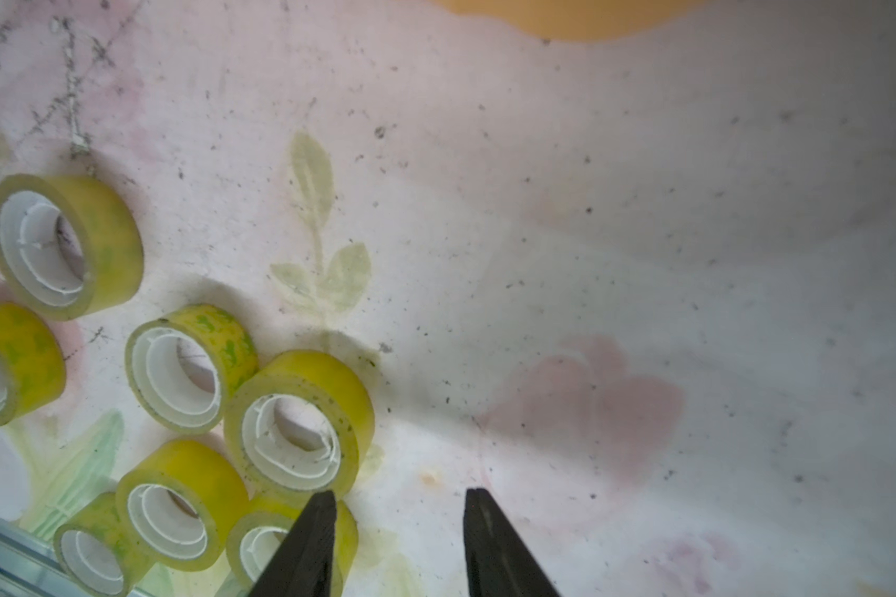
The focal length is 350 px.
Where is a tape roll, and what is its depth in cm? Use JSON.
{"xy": [62, 292], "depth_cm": 12.6}
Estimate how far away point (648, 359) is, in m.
0.100
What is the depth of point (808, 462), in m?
0.098
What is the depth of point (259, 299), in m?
0.124
